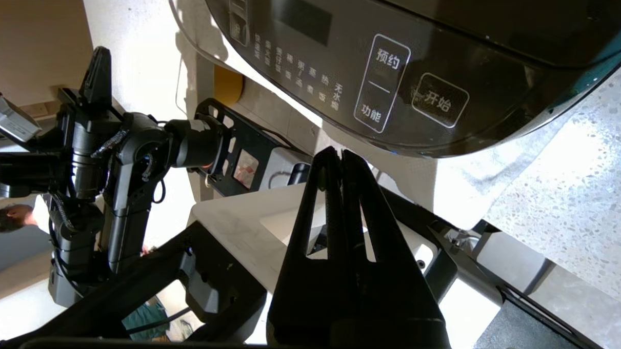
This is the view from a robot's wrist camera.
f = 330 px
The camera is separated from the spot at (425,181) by 15 inches.
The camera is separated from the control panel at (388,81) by 6 inches.
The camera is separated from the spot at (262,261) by 10 inches.
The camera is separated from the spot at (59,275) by 19 inches.
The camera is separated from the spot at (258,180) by 22 inches.
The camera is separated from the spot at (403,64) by 6 inches.
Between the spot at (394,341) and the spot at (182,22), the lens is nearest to the spot at (394,341).
